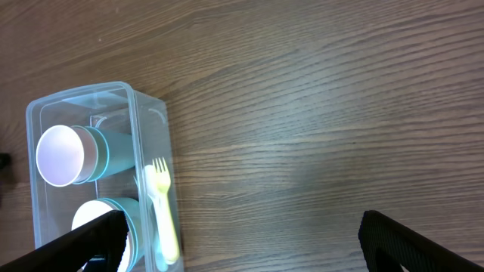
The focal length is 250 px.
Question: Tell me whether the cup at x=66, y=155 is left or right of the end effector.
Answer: left

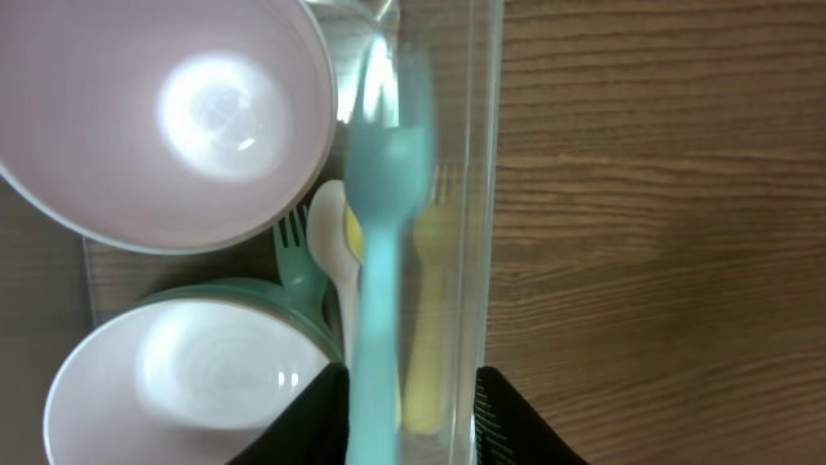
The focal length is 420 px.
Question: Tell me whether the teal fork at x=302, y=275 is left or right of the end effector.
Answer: left

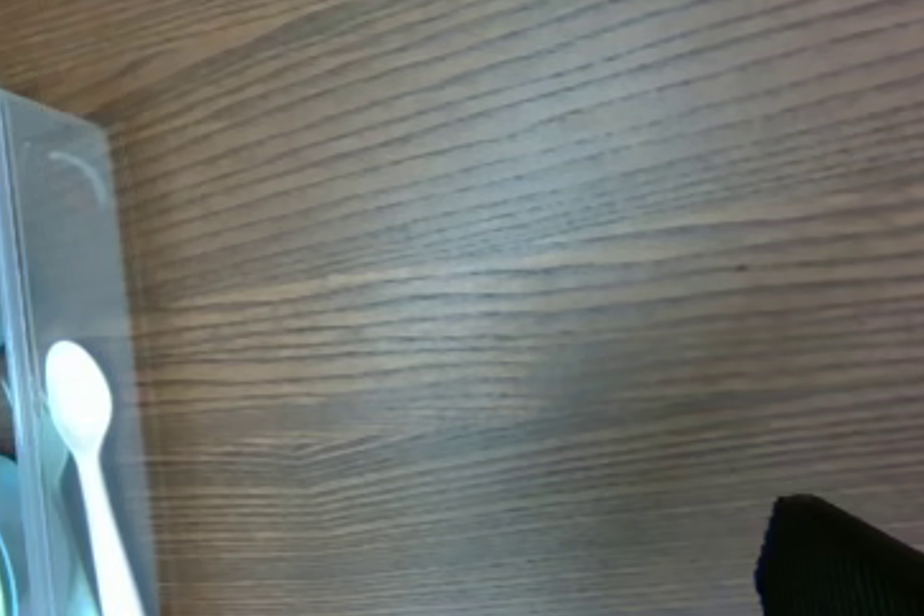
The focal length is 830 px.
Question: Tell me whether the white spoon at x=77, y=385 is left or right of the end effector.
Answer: left

